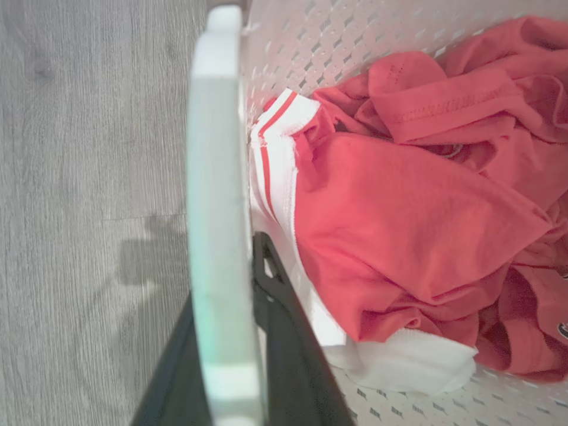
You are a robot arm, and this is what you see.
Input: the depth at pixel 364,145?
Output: 154 millimeters.
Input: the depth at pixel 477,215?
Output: 157 millimeters.
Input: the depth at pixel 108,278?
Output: 277 millimeters.
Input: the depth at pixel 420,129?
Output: 152 millimeters.
